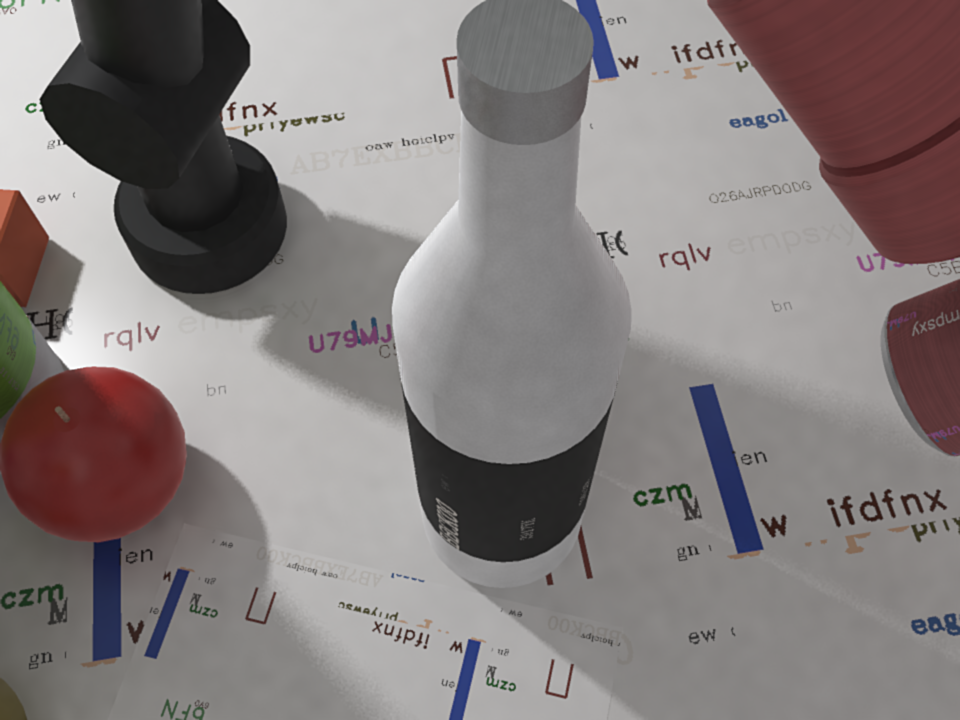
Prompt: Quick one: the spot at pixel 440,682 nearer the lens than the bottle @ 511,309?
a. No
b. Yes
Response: a. No

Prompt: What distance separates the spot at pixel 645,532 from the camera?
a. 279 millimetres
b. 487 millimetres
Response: b. 487 millimetres

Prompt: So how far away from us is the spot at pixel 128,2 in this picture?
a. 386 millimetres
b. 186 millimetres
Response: a. 386 millimetres

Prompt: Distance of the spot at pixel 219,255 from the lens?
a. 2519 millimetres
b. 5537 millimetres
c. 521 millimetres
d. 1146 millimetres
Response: c. 521 millimetres

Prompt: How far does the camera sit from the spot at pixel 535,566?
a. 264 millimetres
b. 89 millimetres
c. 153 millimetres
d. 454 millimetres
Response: d. 454 millimetres

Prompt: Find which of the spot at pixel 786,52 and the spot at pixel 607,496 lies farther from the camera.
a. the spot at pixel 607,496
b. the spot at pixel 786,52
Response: a. the spot at pixel 607,496

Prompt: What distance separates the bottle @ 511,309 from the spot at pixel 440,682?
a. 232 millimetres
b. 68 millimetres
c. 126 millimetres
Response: a. 232 millimetres

